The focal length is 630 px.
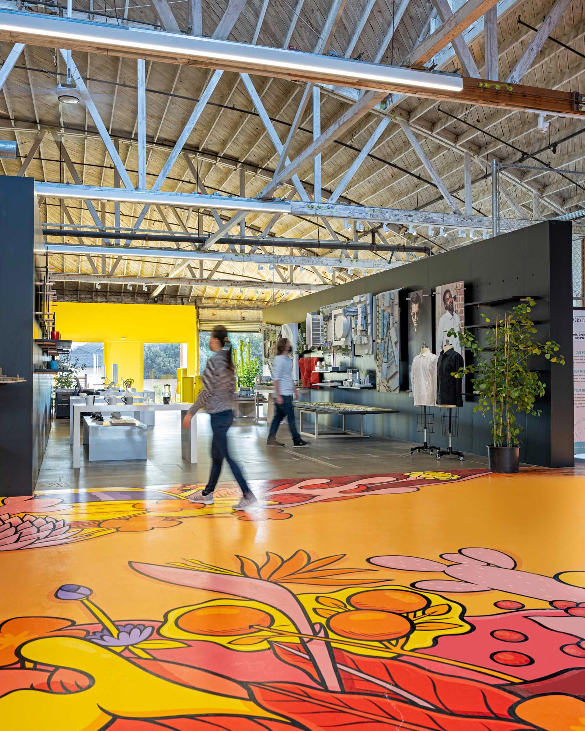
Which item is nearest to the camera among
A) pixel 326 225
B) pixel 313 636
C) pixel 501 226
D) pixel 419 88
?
pixel 313 636

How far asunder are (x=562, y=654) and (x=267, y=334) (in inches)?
630

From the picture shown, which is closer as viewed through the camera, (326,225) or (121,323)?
(326,225)

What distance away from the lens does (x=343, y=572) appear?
3531 millimetres

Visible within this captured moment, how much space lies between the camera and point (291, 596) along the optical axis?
125 inches

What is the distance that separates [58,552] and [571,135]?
404 inches

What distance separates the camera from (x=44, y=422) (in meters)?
8.97

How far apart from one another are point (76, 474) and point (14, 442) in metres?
1.44

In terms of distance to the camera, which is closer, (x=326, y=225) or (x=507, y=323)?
(x=507, y=323)

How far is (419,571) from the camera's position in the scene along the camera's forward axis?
3.55 m

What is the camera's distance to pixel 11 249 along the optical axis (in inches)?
228

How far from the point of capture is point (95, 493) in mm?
5895

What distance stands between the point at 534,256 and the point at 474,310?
1309 mm

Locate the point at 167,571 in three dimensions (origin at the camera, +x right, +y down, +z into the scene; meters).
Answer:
(-0.71, 1.17, 3.57)

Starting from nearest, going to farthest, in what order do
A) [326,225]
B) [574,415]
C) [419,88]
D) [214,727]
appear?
[214,727] → [419,88] → [574,415] → [326,225]

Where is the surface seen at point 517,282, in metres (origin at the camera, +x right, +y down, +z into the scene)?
(2.80, -1.03, 7.82)

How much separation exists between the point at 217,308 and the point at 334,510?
2135 cm

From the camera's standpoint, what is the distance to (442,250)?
17031 mm

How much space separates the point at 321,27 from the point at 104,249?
8014mm

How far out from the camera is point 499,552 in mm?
3920

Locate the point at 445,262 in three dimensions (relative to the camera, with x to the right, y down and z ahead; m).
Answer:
(2.31, -1.54, 9.45)

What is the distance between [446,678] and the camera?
2336mm

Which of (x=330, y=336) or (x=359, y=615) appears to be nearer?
(x=359, y=615)
